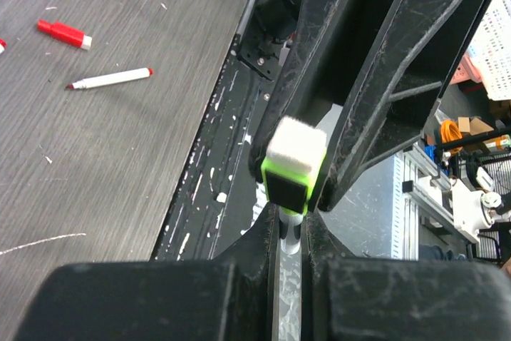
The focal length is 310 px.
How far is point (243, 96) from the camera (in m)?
0.442
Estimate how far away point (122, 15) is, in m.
0.341
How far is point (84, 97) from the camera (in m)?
0.297
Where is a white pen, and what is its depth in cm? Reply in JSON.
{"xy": [137, 74], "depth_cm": 33.2}
